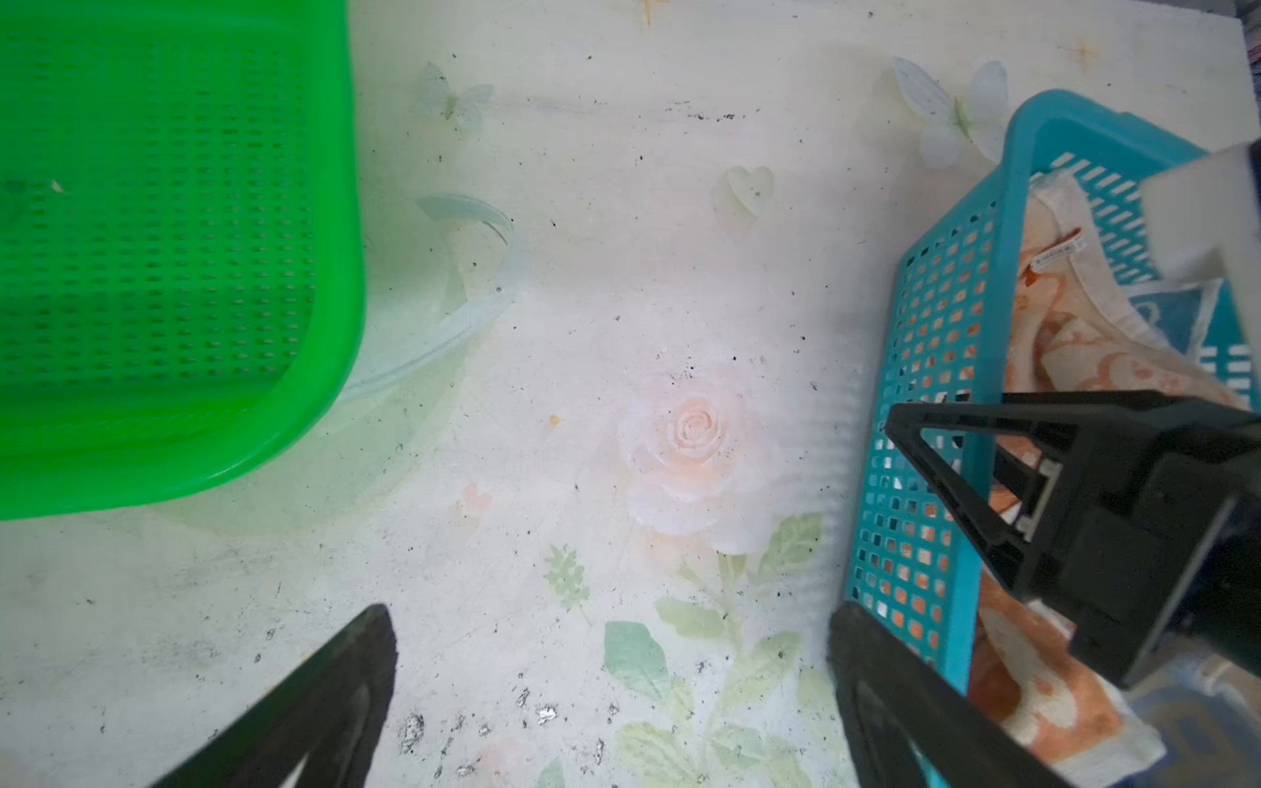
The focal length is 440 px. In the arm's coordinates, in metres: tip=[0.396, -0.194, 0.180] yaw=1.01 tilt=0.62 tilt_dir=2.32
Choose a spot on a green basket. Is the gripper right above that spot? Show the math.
Green basket: pixel (181, 255)
Where the gripper would land: (558, 515)
Error right in the picture ≈ -0.193 m
Error up in the picture ≈ 0.128 m
Picture right, in the arm's axes = (cos(yaw), sin(yaw)) = (cos(1.01), sin(1.01)) = (0.532, 0.847)
Picture up, in the arm's axes = (-sin(yaw), cos(yaw)) = (-0.847, 0.532)
Move = error right · picture right + error up · picture up = -0.193 · (0.532, 0.847) + 0.128 · (-0.847, 0.532) = (-0.211, -0.095) m
Goal = tip + move = (0.396, -0.194) + (-0.211, -0.095) = (0.185, -0.289) m
Distance to move = √((-0.211)² + (-0.095)²) = 0.231 m
Lined up (within 0.02 m)? 0.231 ≥ 0.02, so no
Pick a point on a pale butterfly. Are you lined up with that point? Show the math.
Pale butterfly: pixel (462, 108)
Where the gripper would land: (558, 515)
Error right in the picture ≈ -0.060 m
Error up in the picture ≈ 0.225 m
Picture right, in the arm's axes = (cos(yaw), sin(yaw)) = (cos(1.01), sin(1.01)) = (0.532, 0.847)
Picture up, in the arm's axes = (-sin(yaw), cos(yaw)) = (-0.847, 0.532)
Move = error right · picture right + error up · picture up = -0.060 · (0.532, 0.847) + 0.225 · (-0.847, 0.532) = (-0.222, 0.069) m
Goal = tip + move = (0.396, -0.194) + (-0.222, 0.069) = (0.174, -0.125) m
Distance to move = √((-0.222)² + 0.069²) = 0.232 m
Lined up (within 0.02 m)? 0.232 ≥ 0.02, so no
